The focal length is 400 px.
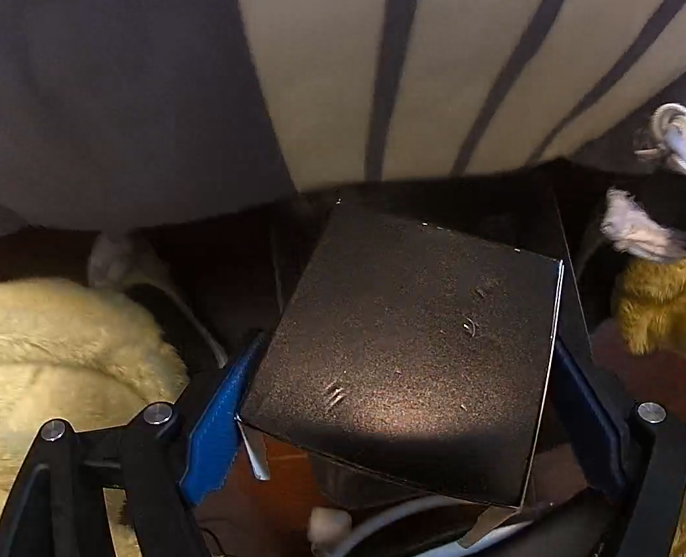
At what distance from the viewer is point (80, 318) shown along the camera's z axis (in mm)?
210

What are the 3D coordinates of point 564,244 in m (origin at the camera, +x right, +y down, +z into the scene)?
(0.146, -0.020, 0.239)

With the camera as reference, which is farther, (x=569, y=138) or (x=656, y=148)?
(x=569, y=138)

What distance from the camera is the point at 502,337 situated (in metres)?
0.095

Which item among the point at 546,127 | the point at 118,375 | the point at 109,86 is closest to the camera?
the point at 109,86

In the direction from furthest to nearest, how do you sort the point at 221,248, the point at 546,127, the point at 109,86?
the point at 221,248
the point at 546,127
the point at 109,86

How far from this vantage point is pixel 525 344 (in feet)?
0.305

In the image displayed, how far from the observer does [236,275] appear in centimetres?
43.5

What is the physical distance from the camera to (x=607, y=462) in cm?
6.1

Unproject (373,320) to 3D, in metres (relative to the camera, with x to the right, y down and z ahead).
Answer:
(0.008, 0.010, 0.101)

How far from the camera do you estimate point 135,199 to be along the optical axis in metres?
0.203

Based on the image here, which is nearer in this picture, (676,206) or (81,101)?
(676,206)

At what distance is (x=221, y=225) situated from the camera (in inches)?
17.17

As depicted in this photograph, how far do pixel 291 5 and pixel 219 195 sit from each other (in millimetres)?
137

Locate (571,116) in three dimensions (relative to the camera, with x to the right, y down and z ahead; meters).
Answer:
(0.116, -0.082, 0.171)

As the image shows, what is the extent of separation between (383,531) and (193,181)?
13.78 inches

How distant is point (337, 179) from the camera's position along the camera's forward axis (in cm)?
22.1

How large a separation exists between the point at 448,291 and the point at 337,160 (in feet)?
0.386

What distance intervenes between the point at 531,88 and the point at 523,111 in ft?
0.063

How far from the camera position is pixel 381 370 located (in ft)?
0.313

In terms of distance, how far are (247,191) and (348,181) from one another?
0.058m

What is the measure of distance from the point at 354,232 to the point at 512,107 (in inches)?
4.23
